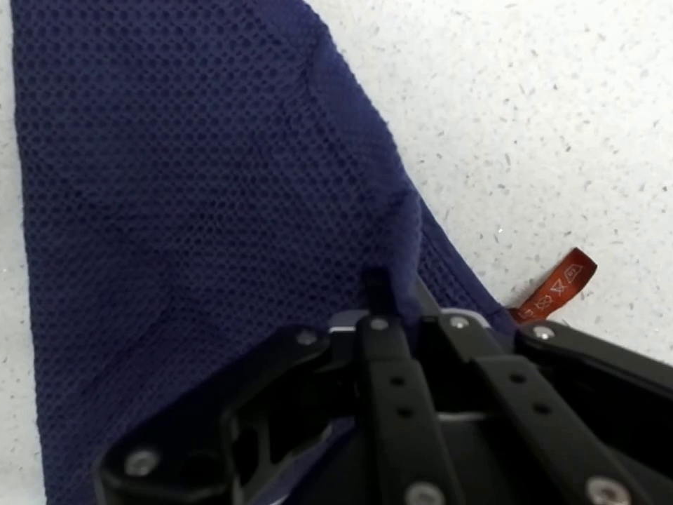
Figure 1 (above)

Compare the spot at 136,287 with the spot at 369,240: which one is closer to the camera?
The spot at 369,240

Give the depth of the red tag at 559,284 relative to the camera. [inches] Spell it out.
Nine inches

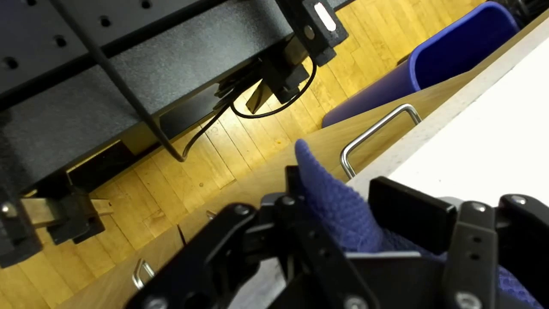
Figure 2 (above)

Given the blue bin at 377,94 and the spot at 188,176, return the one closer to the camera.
The blue bin at 377,94

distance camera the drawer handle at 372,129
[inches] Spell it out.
Thirteen inches

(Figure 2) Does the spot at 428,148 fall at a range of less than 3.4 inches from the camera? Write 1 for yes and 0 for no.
0

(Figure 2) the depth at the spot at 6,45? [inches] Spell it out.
Six inches

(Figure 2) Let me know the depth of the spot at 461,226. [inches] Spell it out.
Four inches

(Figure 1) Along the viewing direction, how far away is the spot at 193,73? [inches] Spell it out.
Seven inches

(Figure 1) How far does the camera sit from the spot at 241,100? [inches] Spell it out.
Seven inches

